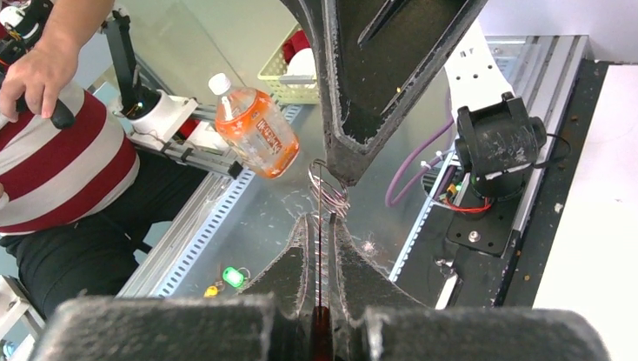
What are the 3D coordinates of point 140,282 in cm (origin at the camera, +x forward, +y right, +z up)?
(68.2, -32.4, -18.4)

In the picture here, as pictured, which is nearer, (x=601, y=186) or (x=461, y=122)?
(x=461, y=122)

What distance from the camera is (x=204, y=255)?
0.652 m

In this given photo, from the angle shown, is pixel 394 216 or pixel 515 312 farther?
pixel 394 216

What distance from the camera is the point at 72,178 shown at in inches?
31.79

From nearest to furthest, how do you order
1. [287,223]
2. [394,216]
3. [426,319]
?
[426,319]
[394,216]
[287,223]

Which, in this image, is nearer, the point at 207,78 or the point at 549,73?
the point at 549,73

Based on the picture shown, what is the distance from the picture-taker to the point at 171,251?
2.277ft

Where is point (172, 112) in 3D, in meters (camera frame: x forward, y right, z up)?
(0.890, -0.345, 0.160)

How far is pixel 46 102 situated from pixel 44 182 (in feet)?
0.759

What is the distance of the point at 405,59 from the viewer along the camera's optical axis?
0.400 feet

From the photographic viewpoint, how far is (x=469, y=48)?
1.347 feet

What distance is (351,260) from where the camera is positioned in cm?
9.7

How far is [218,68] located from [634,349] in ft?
5.364

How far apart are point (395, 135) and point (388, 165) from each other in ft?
0.211

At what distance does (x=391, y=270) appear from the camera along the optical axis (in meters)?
0.493

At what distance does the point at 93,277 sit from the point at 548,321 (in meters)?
0.853

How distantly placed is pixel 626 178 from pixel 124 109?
947mm

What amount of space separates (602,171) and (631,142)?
0.057 m

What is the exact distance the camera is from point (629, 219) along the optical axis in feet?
1.353

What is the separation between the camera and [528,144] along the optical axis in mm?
377

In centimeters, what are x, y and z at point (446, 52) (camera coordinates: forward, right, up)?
(12.3, 4.2, 4.2)

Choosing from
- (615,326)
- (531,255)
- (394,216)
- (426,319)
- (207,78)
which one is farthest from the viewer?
(207,78)
